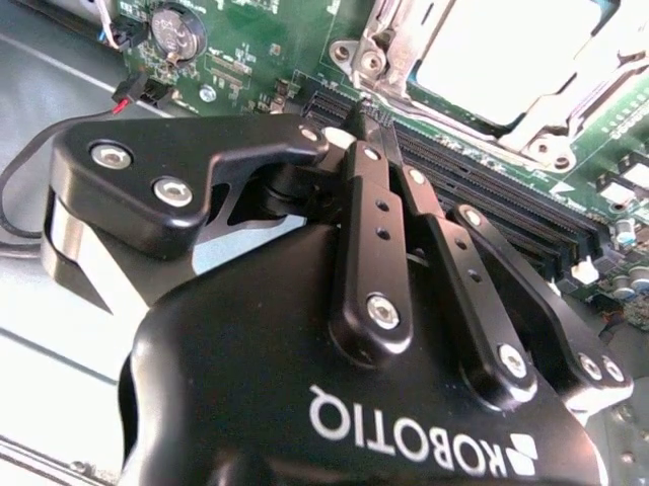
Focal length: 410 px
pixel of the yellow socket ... yellow socket not visible
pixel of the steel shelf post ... not in view
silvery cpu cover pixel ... (x=533, y=122)
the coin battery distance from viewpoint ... 16.0 cm
